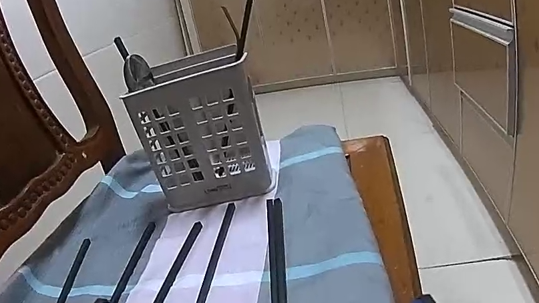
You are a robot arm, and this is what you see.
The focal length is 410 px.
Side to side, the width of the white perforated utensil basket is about 135 millimetres.
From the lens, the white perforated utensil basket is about 437 millimetres away.
